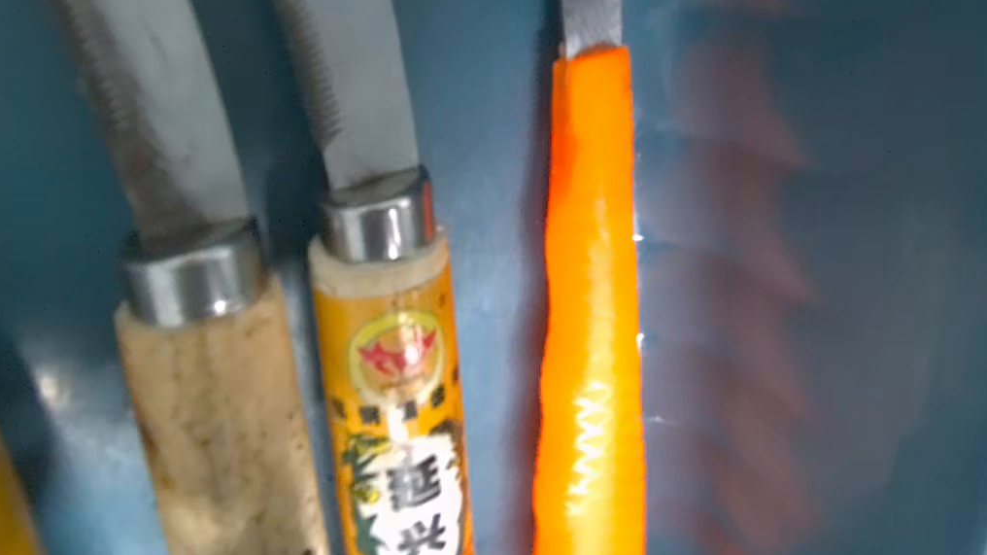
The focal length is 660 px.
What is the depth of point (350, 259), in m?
0.092
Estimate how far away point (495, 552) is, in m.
0.151
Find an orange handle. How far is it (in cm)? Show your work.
Pixel: (591, 449)
Edge pixels: (541, 383), (640, 387)
Span in pixels = √((640 − 541)² + (387 − 383)²) = 99 px
Real span ≈ 2.1 cm
Distance = focal length × real span / span in pixels = 660 × 2.1 / 99 = 14.0 cm
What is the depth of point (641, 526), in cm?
15.0
